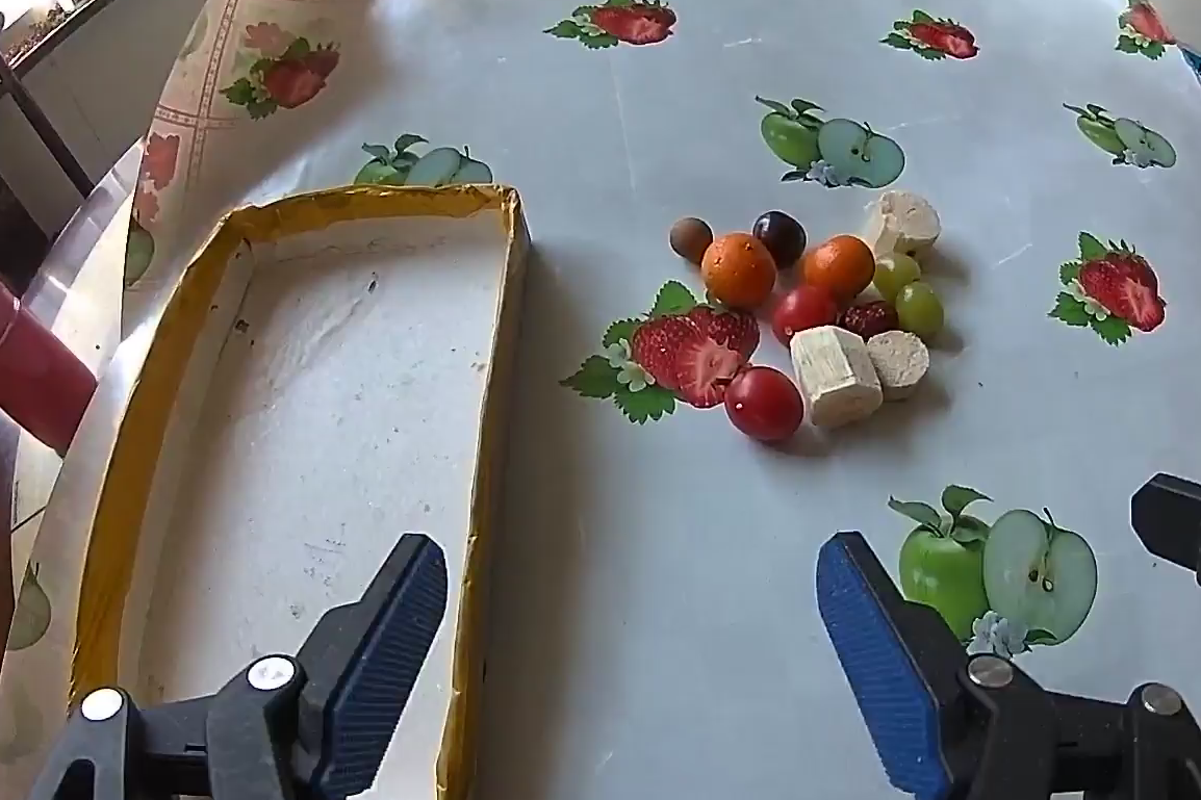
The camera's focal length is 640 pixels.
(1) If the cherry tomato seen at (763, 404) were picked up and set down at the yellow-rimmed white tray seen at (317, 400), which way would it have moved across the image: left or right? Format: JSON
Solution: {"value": "left"}
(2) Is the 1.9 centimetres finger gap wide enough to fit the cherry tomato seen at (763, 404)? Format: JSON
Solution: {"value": false}
